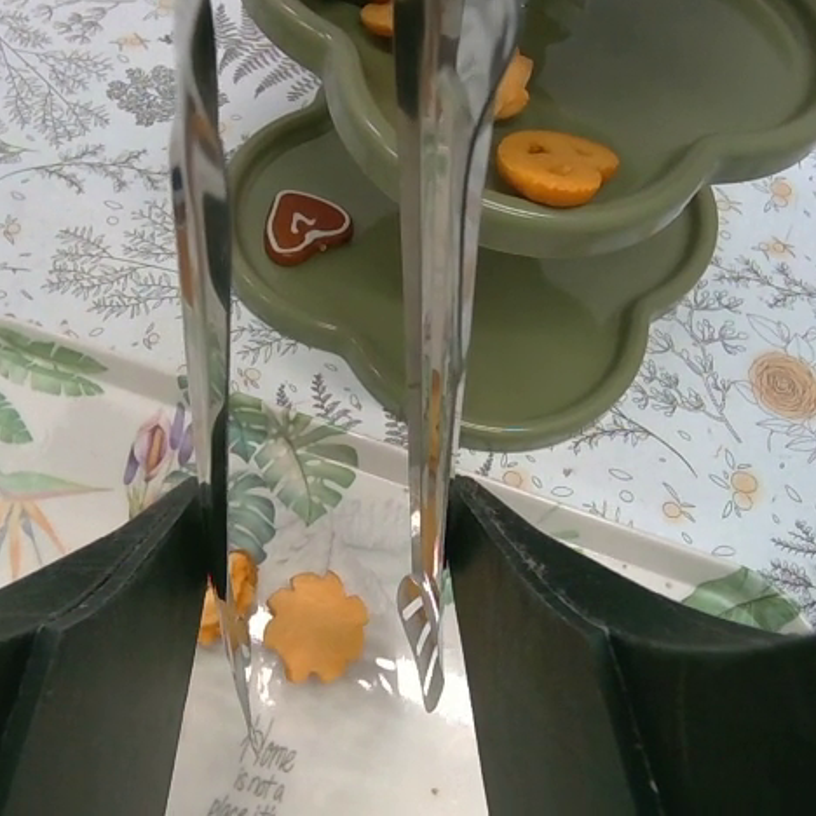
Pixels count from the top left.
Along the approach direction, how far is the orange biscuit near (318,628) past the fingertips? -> It's 28 millimetres.
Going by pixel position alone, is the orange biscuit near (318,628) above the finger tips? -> No.
